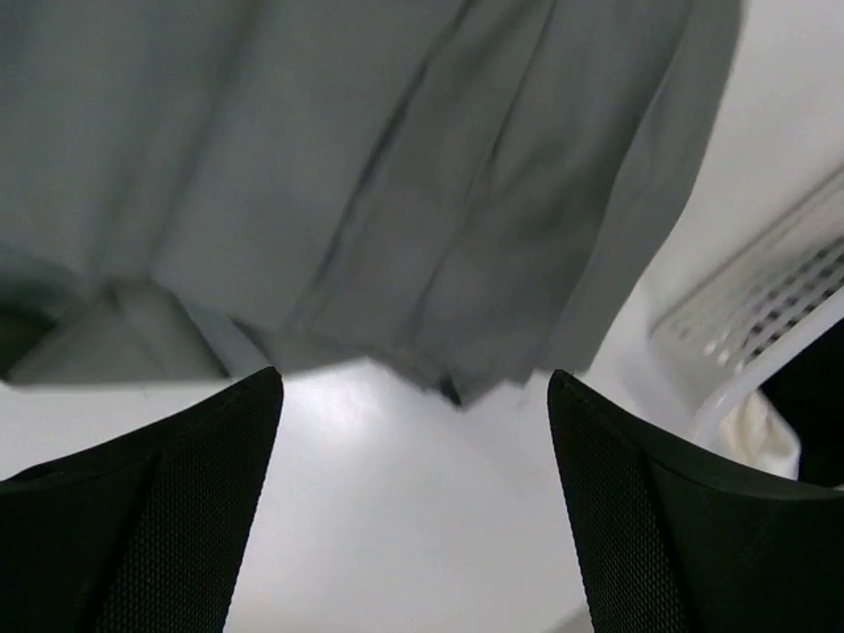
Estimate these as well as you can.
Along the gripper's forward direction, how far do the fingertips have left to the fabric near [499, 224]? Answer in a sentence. The axial distance from the jaws to the fabric near [499, 224] is 12.9 cm.
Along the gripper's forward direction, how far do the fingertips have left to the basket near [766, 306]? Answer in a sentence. The axial distance from the jaws to the basket near [766, 306] is 10.0 cm.
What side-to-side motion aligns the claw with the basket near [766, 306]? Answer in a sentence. Laterally, the basket near [766, 306] lies away from the gripper tips by 18.4 cm to the right.
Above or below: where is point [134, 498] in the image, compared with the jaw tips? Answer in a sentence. Point [134, 498] appears below the jaw tips in the image.
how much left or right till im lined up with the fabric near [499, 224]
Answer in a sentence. Centering the tool tip on the fabric near [499, 224] calls for a sideways translation of 3.9 cm to the right.
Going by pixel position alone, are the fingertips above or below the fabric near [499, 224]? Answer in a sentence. In the image, the fingertips are below the fabric near [499, 224].
